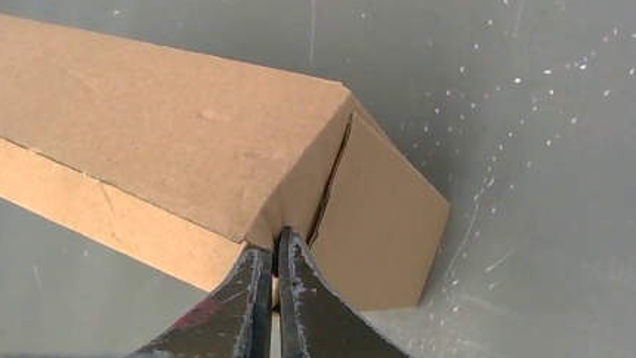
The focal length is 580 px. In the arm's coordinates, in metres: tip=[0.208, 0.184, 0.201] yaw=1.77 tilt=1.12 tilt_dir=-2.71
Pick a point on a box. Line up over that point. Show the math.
Box: at (179, 157)
Where the gripper would land: (356, 255)
Gap right in the image ≈ -0.030 m
Gap up in the image ≈ 0.024 m
Image right, in the arm's axes = (cos(yaw), sin(yaw)) = (cos(1.77), sin(1.77)) = (-0.198, 0.980)
Image up, in the arm's axes = (-sin(yaw), cos(yaw)) = (-0.980, -0.198)
Move = gap right * image right + gap up * image up = -0.030 * (-0.198, 0.980) + 0.024 * (-0.980, -0.198) = (-0.018, -0.034) m
New position = tip + move = (0.208, 0.184) + (-0.018, -0.034) = (0.190, 0.150) m
Distance to move = sqrt((-0.018)^2 + (-0.034)^2) = 0.038 m
Lined up to begin with (within 0.02 m)? 0.038 >= 0.02, so no
